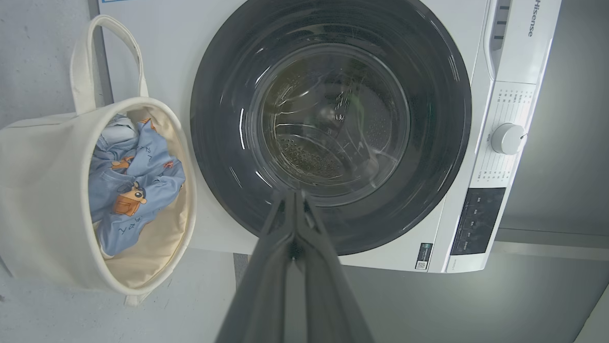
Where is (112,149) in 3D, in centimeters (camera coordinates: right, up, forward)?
(-31.1, 3.6, 40.0)

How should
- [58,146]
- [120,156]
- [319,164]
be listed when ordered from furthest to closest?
[319,164], [120,156], [58,146]

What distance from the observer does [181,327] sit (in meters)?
0.87

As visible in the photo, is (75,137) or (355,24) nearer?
(75,137)

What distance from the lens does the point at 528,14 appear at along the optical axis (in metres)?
0.41

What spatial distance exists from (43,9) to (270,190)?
0.53 meters

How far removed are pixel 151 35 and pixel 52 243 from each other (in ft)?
1.33

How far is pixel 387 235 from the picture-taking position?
0.49 meters

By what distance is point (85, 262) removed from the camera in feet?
0.99

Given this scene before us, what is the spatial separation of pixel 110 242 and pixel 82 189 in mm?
111

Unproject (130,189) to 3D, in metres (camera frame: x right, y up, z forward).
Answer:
(-0.274, -0.028, 0.389)

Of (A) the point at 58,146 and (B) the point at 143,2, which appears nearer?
(A) the point at 58,146

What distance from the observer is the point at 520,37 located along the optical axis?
41.5 cm

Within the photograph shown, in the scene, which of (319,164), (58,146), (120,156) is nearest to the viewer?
(58,146)

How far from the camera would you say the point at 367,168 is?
51.3cm

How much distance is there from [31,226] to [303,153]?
0.45 m

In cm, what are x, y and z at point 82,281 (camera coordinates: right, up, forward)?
(-30.2, -14.9, 31.9)

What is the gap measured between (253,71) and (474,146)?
17.10 inches

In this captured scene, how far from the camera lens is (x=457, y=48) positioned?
1.348 ft

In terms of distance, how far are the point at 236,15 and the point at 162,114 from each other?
216mm

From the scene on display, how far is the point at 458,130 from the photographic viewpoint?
1.377 ft

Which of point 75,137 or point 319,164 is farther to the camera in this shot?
point 319,164

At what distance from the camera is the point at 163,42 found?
0.49 meters
